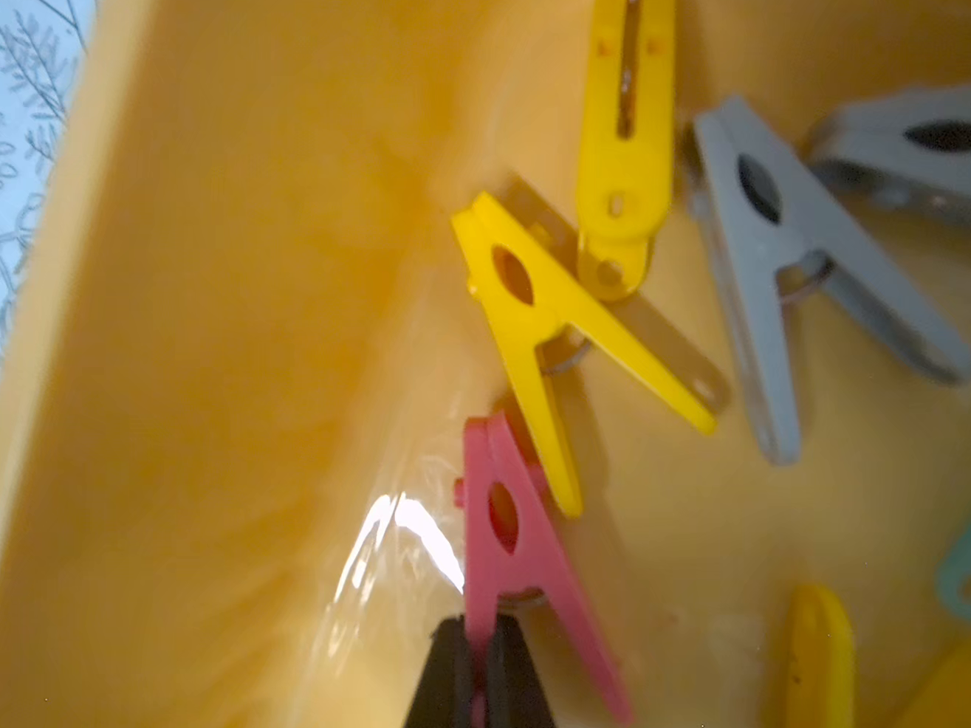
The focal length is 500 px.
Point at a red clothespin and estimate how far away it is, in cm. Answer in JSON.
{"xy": [501, 571], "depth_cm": 8.5}
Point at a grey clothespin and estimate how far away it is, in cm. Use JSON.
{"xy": [772, 218], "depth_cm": 8.1}
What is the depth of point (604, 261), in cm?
8.7
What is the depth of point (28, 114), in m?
0.13
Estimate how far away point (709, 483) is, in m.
0.09
